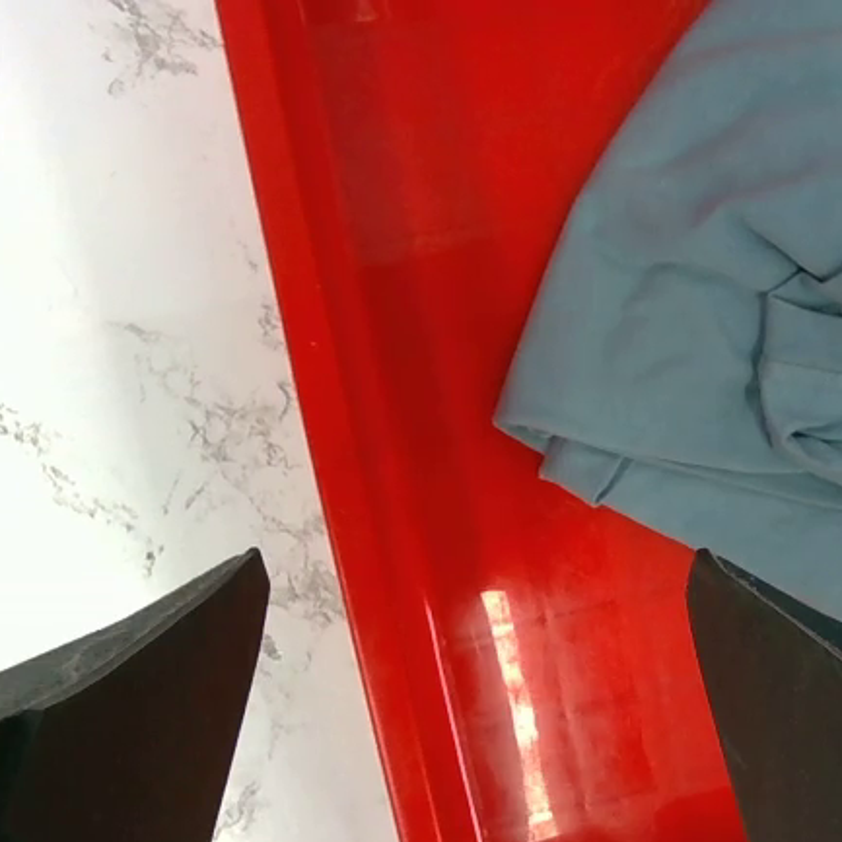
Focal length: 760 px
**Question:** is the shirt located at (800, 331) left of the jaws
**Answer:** No

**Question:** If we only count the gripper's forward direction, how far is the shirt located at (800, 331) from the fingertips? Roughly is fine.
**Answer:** 13 cm

